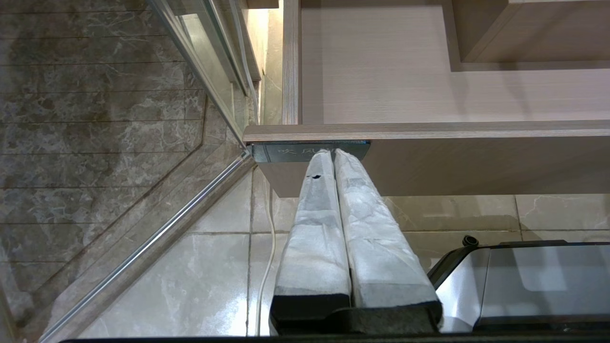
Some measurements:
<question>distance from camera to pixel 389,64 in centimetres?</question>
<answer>46.6</answer>
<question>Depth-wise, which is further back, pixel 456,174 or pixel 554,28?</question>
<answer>pixel 554,28</answer>
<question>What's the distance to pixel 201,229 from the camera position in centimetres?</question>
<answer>64.6</answer>
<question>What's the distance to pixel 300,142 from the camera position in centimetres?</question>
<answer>24.5</answer>
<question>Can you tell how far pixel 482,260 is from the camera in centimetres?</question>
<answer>40.5</answer>
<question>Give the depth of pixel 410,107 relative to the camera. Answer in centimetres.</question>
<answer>44.6</answer>
